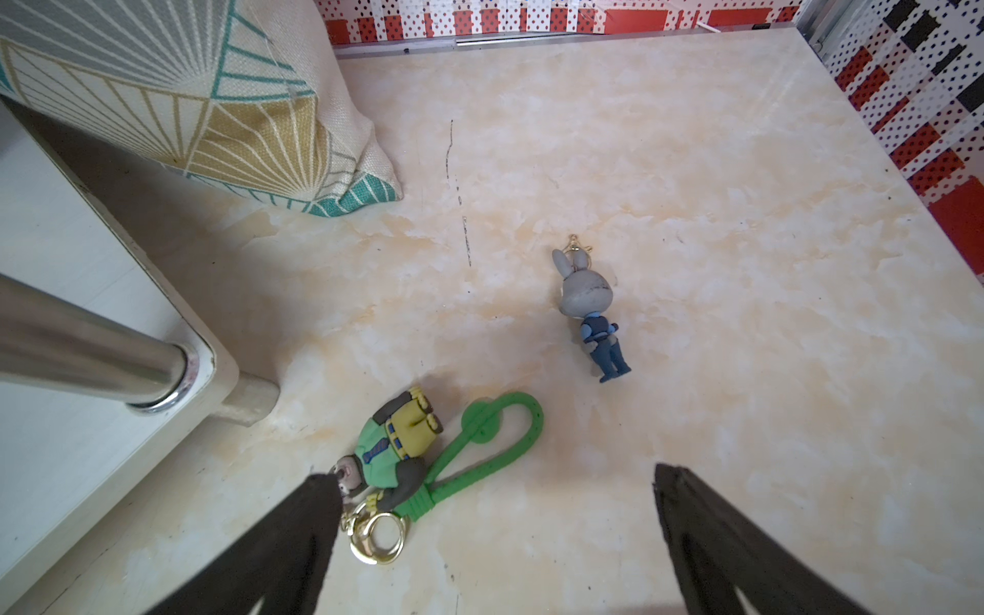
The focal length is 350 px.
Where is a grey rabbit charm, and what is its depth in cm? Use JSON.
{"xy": [586, 295], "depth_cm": 21.1}
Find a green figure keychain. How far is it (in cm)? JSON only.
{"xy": [401, 430], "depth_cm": 18.7}
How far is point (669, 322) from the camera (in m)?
0.23
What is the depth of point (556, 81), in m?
0.34
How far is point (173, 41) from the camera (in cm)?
15.8
